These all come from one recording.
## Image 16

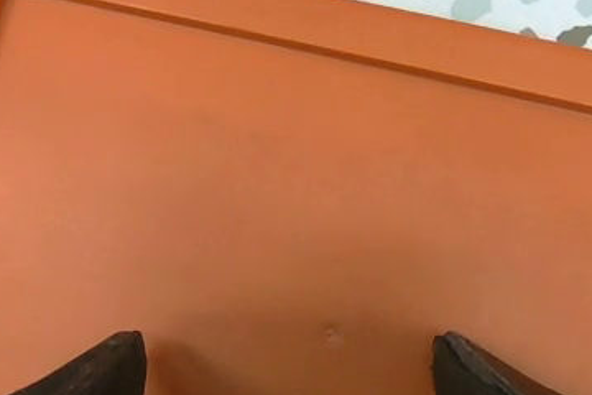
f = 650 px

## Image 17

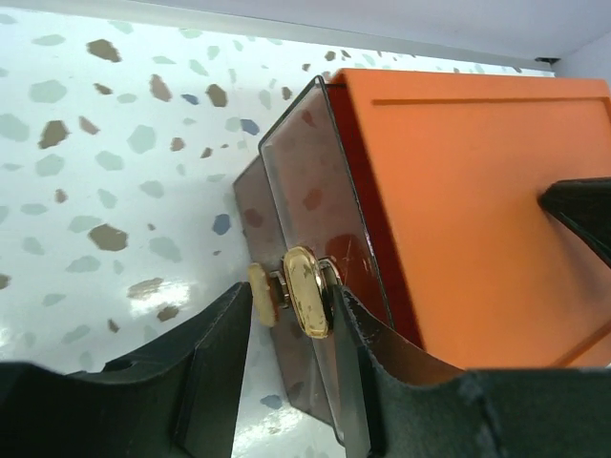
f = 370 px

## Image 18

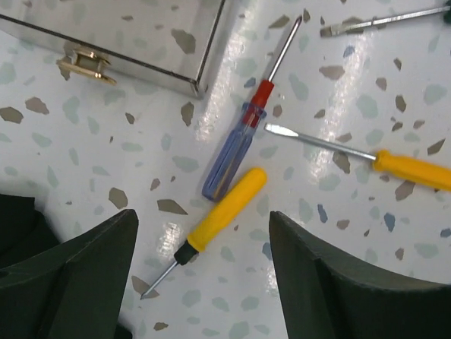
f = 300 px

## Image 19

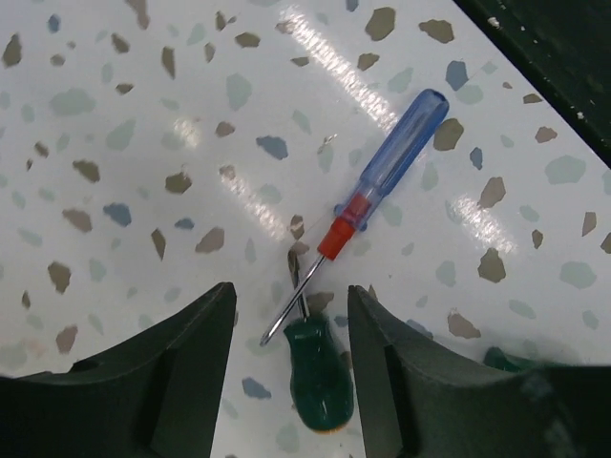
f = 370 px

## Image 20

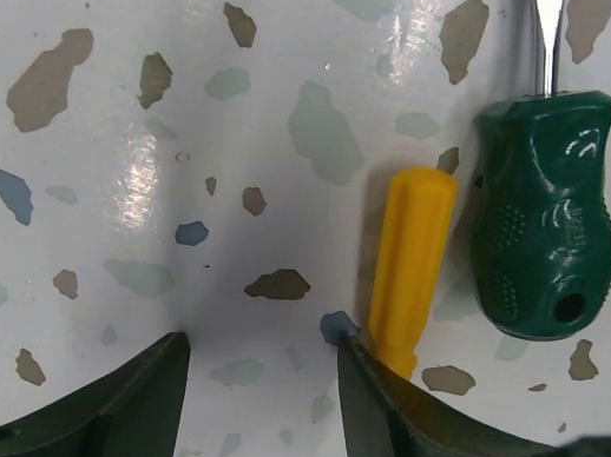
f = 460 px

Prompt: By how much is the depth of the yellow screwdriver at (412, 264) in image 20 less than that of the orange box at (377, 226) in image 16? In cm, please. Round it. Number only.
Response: 3

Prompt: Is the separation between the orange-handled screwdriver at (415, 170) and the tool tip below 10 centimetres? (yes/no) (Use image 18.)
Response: No.

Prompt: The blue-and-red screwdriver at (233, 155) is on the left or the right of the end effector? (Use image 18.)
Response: right

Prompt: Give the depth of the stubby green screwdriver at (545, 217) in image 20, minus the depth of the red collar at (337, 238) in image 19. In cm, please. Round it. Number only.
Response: -9

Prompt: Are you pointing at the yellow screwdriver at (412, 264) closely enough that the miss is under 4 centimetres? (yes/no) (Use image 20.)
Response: No.

